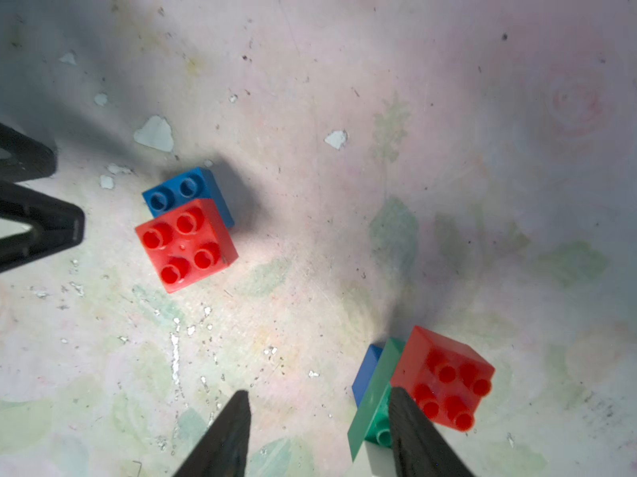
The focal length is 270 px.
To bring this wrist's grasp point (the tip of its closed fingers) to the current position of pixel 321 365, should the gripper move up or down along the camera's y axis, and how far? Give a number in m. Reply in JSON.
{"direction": "down", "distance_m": 0.025}

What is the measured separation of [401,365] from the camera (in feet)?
0.434

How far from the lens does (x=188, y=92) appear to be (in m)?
0.149

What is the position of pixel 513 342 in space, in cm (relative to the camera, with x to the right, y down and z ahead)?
(13.0, 6.5, 18.2)

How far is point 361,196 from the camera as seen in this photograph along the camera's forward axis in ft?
0.533

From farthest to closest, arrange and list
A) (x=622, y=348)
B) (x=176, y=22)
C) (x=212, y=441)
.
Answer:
(x=622, y=348) > (x=176, y=22) > (x=212, y=441)

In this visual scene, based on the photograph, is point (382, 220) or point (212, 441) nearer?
point (212, 441)

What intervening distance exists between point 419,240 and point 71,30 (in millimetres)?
222

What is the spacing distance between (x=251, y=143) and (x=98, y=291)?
12.5cm

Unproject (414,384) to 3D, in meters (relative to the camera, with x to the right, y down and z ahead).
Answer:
(0.041, 0.060, 0.117)

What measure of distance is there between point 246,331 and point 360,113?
141mm

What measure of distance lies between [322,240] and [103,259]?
13.2 centimetres

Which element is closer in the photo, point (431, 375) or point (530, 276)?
point (431, 375)

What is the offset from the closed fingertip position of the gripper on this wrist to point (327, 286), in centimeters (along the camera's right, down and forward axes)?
(0.8, -2.5, 7.3)

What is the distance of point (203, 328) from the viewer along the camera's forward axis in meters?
0.166

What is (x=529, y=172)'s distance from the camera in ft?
0.552

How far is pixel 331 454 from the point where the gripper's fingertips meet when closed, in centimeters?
12.5

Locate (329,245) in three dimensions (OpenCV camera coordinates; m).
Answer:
(0.007, 0.004, 0.165)

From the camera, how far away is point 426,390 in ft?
0.377

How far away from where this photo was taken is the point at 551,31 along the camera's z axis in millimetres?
159

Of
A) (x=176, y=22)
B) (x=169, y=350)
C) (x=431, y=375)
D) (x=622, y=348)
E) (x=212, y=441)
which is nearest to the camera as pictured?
(x=212, y=441)

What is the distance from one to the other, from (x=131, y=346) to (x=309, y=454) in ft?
0.443

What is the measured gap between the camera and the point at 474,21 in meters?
0.155

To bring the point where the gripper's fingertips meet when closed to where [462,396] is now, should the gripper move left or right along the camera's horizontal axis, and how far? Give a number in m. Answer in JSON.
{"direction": "right", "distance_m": 0.063}

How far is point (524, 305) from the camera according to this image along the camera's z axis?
0.587ft

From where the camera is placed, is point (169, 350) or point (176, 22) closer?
point (176, 22)

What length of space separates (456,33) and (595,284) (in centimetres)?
17.4
